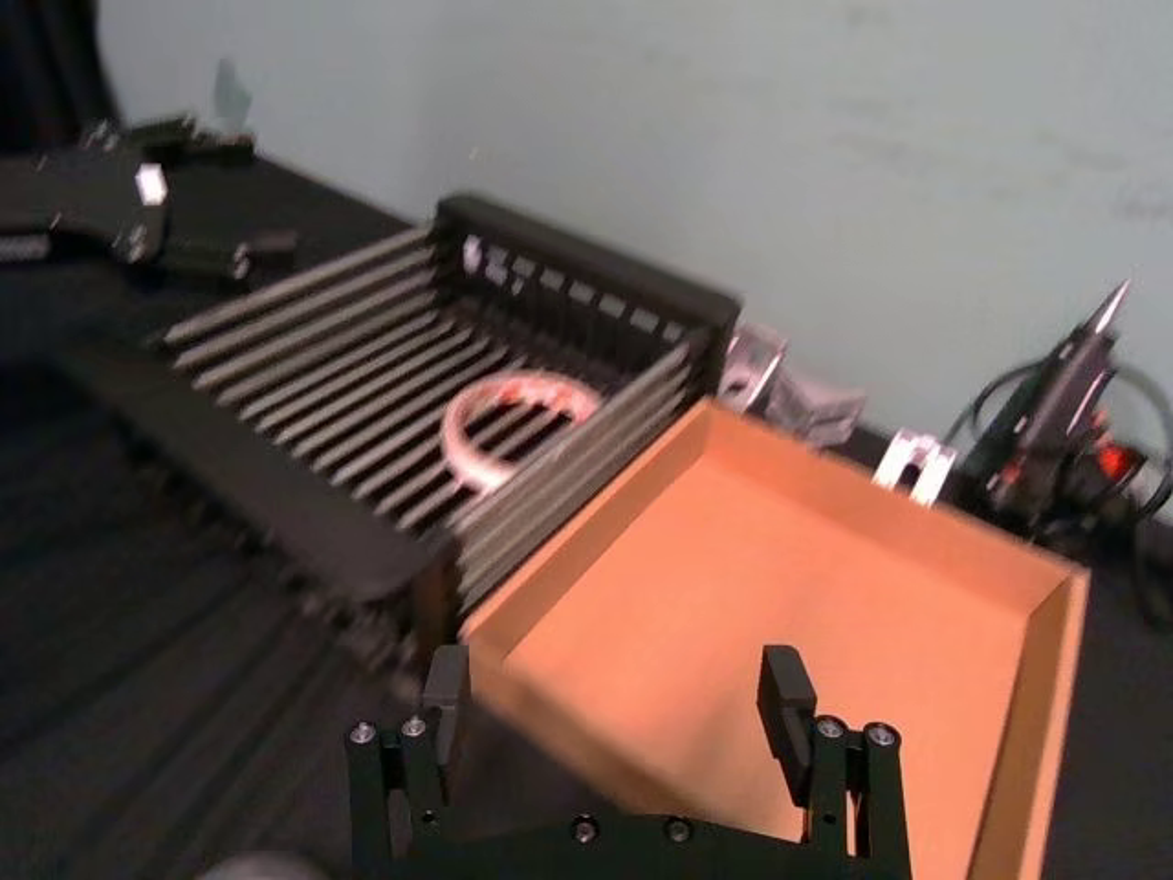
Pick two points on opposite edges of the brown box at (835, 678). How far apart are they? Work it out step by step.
Physical size ≈ 20.6 cm
Edge pixels: (540, 548), (1055, 775)
Size in the image = √((1055 - 540)² + (775 - 548)²) = 563 px
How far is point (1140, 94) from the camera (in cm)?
31.8
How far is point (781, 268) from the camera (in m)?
0.46
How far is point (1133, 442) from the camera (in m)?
0.38
